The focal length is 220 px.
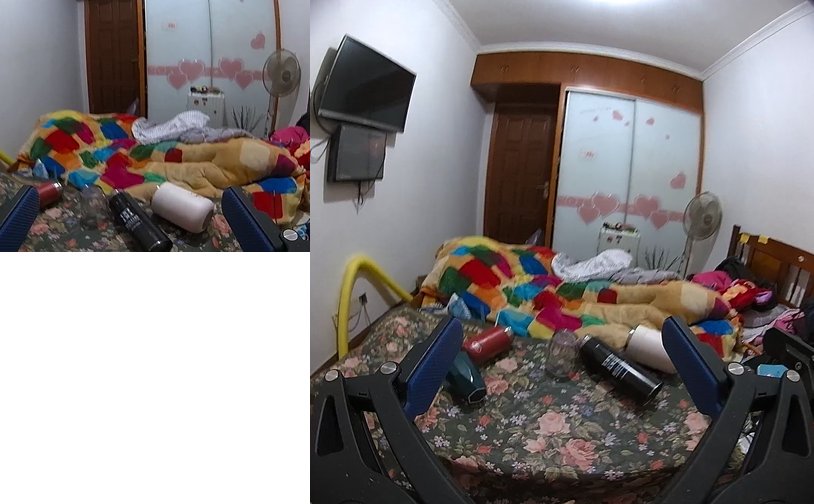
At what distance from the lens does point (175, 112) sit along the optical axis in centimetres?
237.6

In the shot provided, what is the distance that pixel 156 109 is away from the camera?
240.3cm

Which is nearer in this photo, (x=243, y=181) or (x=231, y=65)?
(x=243, y=181)

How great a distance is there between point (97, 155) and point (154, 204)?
24.39 inches

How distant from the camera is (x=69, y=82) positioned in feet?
8.705

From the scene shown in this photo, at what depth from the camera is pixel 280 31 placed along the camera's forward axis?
6.363ft

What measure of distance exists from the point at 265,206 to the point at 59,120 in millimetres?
1063

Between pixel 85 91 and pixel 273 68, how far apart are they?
8.171 feet

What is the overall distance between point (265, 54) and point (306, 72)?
615 mm

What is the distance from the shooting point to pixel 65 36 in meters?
2.431

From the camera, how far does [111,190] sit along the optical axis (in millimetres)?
742

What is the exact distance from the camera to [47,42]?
2.077 m

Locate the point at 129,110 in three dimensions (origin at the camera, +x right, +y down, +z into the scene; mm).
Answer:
(-338, -203, 2866)

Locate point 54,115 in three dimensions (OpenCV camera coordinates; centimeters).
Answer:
(-58.2, -6.0, 117.6)

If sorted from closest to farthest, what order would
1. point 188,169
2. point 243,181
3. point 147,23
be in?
1. point 243,181
2. point 188,169
3. point 147,23

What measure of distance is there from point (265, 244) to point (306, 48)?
2045 millimetres

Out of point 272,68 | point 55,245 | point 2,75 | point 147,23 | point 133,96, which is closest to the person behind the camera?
point 55,245

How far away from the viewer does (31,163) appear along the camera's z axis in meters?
0.944

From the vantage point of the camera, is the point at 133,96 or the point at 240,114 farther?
the point at 133,96

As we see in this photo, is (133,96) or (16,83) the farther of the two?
(133,96)

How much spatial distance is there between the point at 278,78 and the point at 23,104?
2.298m

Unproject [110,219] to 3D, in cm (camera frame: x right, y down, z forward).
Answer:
(-10.4, 23.2, 49.6)

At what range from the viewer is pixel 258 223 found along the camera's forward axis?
8.7 centimetres
